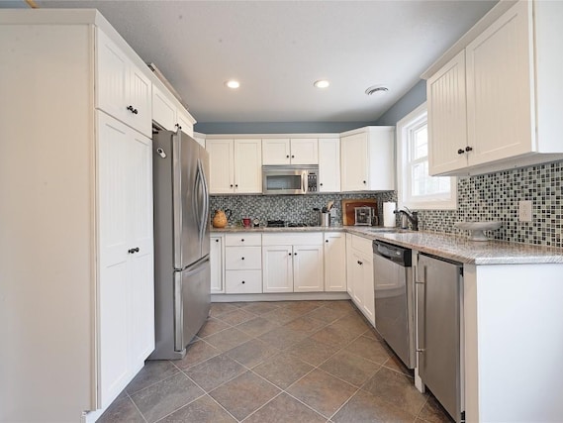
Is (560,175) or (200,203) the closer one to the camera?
(560,175)

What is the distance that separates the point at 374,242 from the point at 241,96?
2110mm

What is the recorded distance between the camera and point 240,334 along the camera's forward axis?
7.95 feet

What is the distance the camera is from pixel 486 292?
45.1 inches

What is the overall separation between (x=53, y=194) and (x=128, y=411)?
1.26m

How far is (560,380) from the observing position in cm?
115

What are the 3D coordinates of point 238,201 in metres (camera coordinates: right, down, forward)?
(-0.62, -0.15, 3.86)

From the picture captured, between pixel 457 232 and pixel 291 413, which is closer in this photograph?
pixel 291 413

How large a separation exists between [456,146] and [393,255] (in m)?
0.82

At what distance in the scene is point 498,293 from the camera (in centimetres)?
115

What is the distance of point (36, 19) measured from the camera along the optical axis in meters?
1.32

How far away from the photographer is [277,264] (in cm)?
326

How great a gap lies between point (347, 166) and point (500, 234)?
199 cm

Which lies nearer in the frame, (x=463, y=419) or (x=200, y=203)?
(x=463, y=419)

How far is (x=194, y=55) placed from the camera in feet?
7.12

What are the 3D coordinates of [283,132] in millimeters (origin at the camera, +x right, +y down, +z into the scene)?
(31, -1162, 3860)

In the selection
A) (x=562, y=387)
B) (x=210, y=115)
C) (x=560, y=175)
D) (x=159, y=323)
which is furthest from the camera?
(x=210, y=115)

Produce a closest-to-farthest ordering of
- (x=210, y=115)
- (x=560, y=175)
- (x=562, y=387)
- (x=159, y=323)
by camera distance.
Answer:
(x=562, y=387), (x=560, y=175), (x=159, y=323), (x=210, y=115)

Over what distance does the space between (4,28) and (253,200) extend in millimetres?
2812

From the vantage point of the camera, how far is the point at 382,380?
1.71 metres

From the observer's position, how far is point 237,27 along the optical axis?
1834 mm

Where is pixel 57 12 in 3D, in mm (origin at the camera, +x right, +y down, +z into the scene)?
(-1088, -970, 1298)

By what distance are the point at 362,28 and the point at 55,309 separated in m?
2.51
